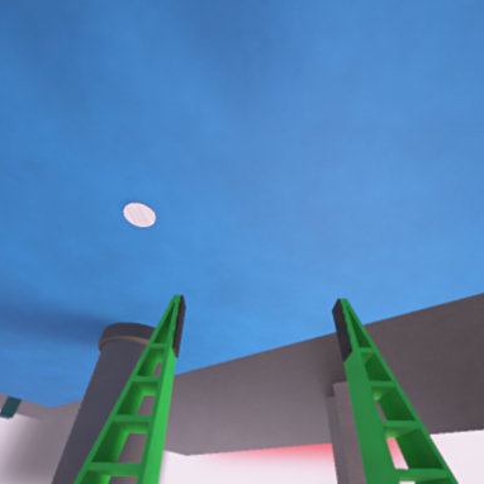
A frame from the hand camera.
the coin side relative to gripper (left/right):
Left
lateral correction for the point at (x=121, y=205):
Left
axial distance tip to the point at (x=188, y=161):
97 millimeters
fingers to the point at (x=121, y=205) forward along the gripper's axis:
98 millimeters
end effector approach offset of the coin:
95 millimeters
end effector tip to the point at (x=169, y=84) distance:
125 millimeters
the point at (x=188, y=161) sideways distance from gripper:
Left by 44 millimeters
